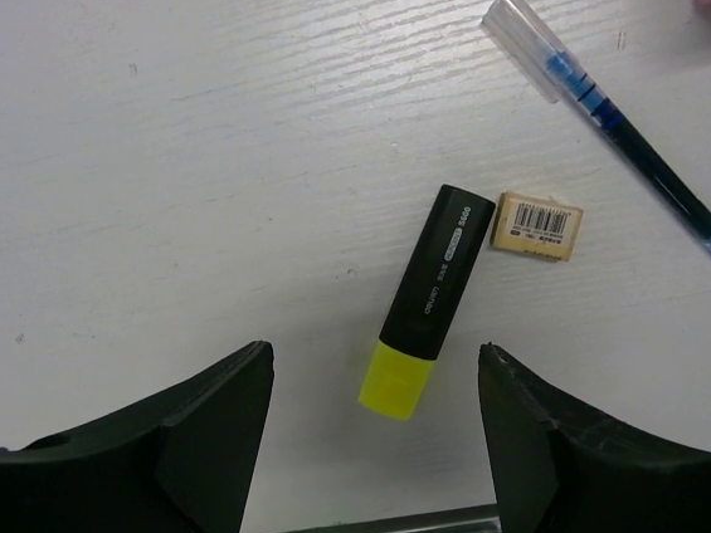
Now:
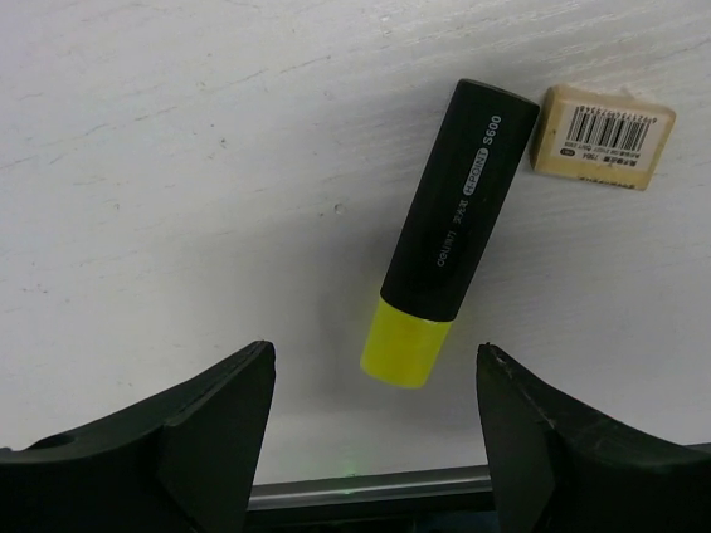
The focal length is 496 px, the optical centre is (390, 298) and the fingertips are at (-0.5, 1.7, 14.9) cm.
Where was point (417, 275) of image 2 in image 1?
[409, 320]
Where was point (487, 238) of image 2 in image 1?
[461, 293]
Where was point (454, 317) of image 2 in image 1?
[436, 357]
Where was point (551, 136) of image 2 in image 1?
[504, 222]
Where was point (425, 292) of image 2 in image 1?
[415, 334]
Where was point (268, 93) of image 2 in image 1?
[309, 187]
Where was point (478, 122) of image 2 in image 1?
[455, 211]
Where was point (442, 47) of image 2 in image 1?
[431, 164]
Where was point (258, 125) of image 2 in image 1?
[298, 209]
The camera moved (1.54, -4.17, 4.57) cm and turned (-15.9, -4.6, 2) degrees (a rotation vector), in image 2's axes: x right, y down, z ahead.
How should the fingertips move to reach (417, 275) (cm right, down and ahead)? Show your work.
Same point in image 1: (409, 320)
Lens distortion: small
With the camera's turn undone = (409, 320) rotated by (15.9, 4.6, -2) degrees = (449, 178)
Disparity in y = 178 - 275 = -97 px
Pixels from centre = 178 - 298 = -120 px
Depth = (focal length * move down - pixels from centre * move ahead) / disparity = (496 * (-4.17) - (-120) * 4.57) / (-97) = (-2068.32 - (-548.4)) / (-97) = -1519.92 / (-97) = 15.7 cm
Right of the camera = (x - centre x) * depth / focal length = (417 - 390) * 15.7 / 496 = 0.9 cm
Down from the camera = (y - centre y) * depth / focal length = (275 - 298) * 15.7 / 496 = -0.7 cm
Offset = (right, down, depth) - fingertips = (0.9, -0.7, 15.7) - (-0.5, 1.7, 14.9) = (1.4, -2.4, 0.8) cm
Between the fingers? no
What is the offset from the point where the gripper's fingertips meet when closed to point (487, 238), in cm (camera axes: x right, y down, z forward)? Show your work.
Same point in image 1: (461, 293)
Lens distortion: small
With the camera's turn undone = (461, 293) rotated by (15.9, 4.6, -2) degrees = (504, 147)
Disparity in y = 147 - 238 = -91 px
Pixels from centre = 147 - 298 = -151 px
Depth = (focal length * move down - pixels from centre * move ahead) / disparity = (496 * (-4.17) - (-151) * 4.57) / (-91) = (-2068.32 - (-690.07)) / (-91) = -1378.25 / (-91) = 15.1 cm
Right of the camera = (x - centre x) * depth / focal length = (487 - 390) * 15.1 / 496 = 3.0 cm
Down from the camera = (y - centre y) * depth / focal length = (238 - 298) * 15.1 / 496 = -1.8 cm
Offset = (right, down, depth) - fingertips = (3.0, -1.8, 15.1) - (-0.5, 1.7, 14.9) = (3.5, -3.5, 0.2) cm
Between the fingers? no
